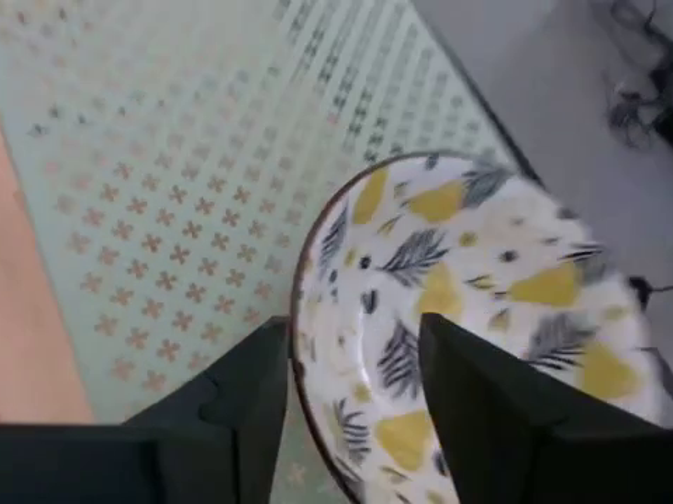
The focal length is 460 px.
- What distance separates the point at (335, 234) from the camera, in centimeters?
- That's 13.7cm.
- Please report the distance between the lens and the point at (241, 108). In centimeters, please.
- Its depth is about 20.0cm.
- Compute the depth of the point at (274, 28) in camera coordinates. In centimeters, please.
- 22.2cm.
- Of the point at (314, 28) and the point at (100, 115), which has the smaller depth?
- It's the point at (100, 115).
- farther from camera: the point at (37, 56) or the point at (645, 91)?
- The point at (645, 91), by depth.
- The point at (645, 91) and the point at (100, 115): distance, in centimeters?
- Somewhere around 250.3cm.
